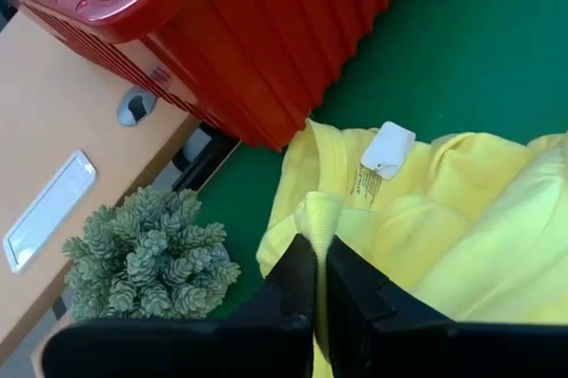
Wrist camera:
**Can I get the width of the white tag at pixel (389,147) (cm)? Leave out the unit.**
3.2

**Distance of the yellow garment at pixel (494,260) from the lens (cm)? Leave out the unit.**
20.4

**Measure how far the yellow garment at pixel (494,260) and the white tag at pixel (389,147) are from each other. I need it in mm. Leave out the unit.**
129

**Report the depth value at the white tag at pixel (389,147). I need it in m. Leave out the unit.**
0.299

